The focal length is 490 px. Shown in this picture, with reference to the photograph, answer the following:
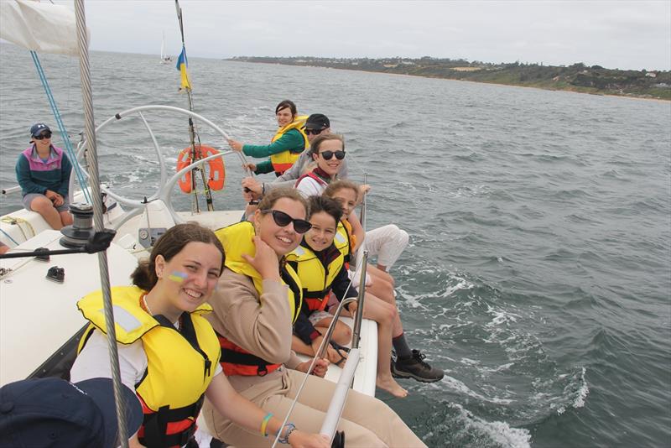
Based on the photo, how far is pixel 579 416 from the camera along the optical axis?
3953 millimetres

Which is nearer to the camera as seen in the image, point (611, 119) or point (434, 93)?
point (611, 119)

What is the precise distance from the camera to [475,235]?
784 centimetres

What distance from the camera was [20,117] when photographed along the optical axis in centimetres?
1245

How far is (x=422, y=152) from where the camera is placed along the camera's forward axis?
47.9ft

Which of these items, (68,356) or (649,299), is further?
(649,299)

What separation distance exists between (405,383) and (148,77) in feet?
101

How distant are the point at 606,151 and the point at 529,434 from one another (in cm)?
1788

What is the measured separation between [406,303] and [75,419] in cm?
463

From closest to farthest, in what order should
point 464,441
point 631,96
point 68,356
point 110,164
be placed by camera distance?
1. point 68,356
2. point 464,441
3. point 110,164
4. point 631,96

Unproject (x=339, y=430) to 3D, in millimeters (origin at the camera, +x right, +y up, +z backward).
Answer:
(14, -742, -1771)

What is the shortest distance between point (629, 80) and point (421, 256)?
274 feet

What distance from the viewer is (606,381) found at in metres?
4.51

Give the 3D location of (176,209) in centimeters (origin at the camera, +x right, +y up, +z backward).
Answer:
(-234, 22, -728)

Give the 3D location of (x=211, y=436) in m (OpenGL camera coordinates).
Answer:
(-0.48, -0.82, -1.90)

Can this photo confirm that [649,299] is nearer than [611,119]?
Yes

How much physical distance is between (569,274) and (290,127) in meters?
4.75

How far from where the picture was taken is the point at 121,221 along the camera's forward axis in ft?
12.2

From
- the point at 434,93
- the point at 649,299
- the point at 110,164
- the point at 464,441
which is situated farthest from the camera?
the point at 434,93

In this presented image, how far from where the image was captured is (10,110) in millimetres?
13156

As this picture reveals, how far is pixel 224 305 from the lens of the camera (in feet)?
6.00

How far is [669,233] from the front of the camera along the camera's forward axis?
920cm

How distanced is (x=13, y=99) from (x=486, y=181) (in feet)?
46.1
